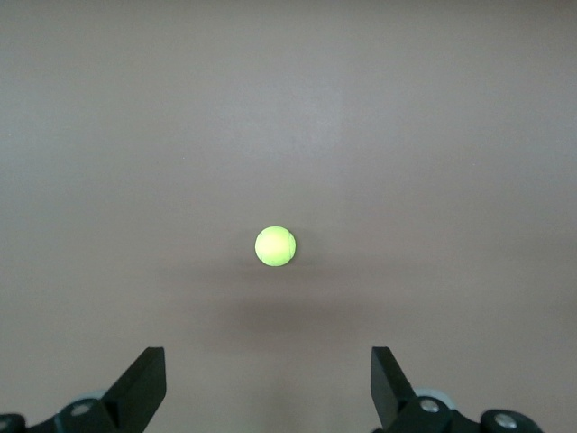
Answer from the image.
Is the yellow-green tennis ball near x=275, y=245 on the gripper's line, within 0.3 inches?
nope

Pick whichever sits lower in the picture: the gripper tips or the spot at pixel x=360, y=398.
the spot at pixel x=360, y=398

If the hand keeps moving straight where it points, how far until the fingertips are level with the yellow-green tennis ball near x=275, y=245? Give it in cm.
39.7 centimetres

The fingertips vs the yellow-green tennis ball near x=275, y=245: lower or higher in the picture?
lower

